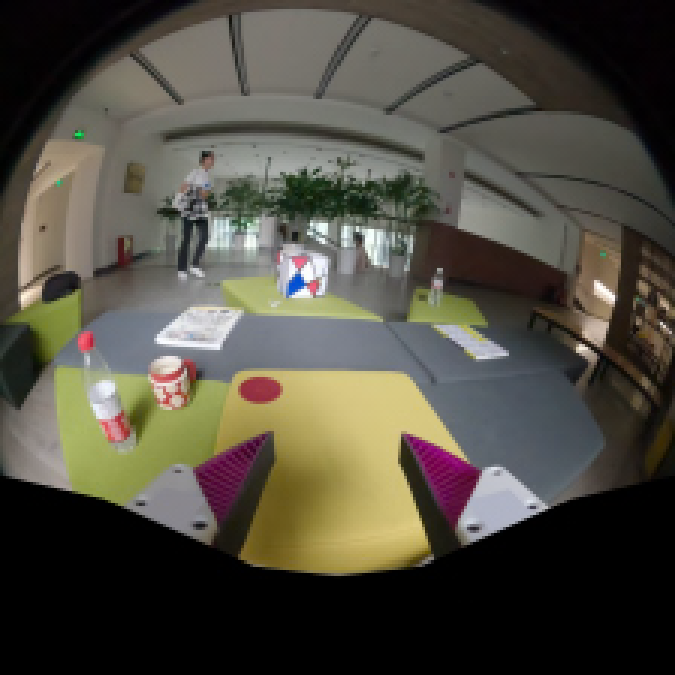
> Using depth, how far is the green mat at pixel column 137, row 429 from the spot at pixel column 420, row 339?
Approx. 97.2 centimetres.
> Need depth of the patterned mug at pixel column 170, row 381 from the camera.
Approx. 43.8 centimetres.
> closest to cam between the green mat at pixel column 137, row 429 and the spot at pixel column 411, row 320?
The green mat at pixel column 137, row 429.
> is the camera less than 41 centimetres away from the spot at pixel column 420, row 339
No.
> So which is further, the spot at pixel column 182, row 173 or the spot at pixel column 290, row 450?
The spot at pixel column 182, row 173.
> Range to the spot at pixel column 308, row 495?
Approx. 31.7 centimetres.
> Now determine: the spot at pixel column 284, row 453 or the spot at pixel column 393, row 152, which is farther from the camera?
The spot at pixel column 393, row 152.
